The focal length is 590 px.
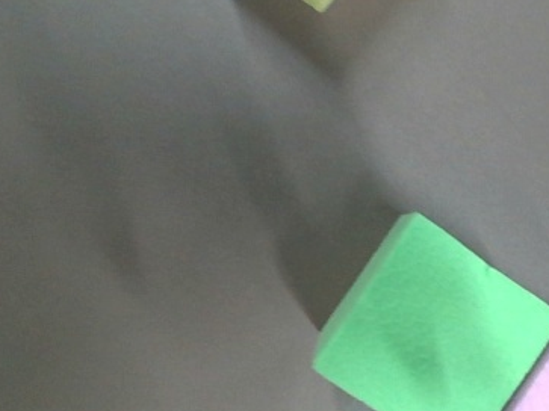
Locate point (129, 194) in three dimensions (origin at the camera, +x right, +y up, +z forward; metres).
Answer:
(-0.059, 0.005, 0.251)

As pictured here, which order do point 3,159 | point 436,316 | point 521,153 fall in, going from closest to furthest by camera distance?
1. point 436,316
2. point 521,153
3. point 3,159

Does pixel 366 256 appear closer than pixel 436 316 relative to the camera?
No

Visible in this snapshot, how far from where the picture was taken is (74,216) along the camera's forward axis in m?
0.254

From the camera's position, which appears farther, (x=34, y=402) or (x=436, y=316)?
(x=34, y=402)

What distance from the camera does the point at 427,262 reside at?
0.597 ft

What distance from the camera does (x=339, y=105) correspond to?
9.59 inches

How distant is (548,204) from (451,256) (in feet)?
0.260

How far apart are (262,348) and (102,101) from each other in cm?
12.2

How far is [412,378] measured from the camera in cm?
18.1

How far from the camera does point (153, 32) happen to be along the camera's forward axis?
253 millimetres

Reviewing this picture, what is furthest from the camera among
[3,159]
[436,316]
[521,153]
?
[3,159]

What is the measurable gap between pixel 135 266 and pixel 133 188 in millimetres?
32

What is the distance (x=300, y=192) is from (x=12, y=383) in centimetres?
14.2

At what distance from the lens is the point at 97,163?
253mm

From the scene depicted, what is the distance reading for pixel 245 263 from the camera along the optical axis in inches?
9.67

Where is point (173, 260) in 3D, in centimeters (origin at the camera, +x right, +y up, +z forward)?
(-4.1, -2.3, 24.9)

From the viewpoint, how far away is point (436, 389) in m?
0.180

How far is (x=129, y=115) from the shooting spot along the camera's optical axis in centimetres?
25.3

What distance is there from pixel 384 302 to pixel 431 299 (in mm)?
15

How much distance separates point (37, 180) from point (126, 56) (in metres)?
0.063

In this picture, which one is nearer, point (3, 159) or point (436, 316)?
point (436, 316)

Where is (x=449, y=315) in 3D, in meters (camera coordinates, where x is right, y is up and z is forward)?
(0.056, -0.035, 0.180)
